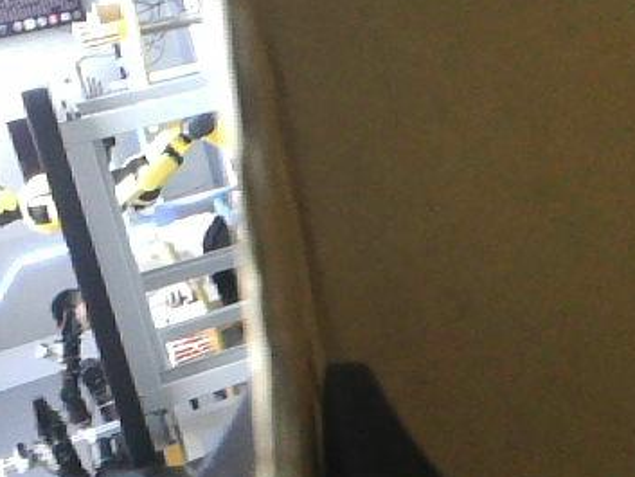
Can you tell how far the point at (211, 389) is from the camera? In centimeters, please. Roughly is fine.
=> Roughly 172 cm.
Which of the point at (396, 463) and the point at (119, 470) is the camera farther from?
=> The point at (119, 470) sits farther back.
Which is at a greater distance from the camera, the point at (160, 144) or the point at (585, 467)?
=> Looks like the point at (160, 144).
is the point at (146, 321) behind the point at (578, 69) depth-wise
=> yes
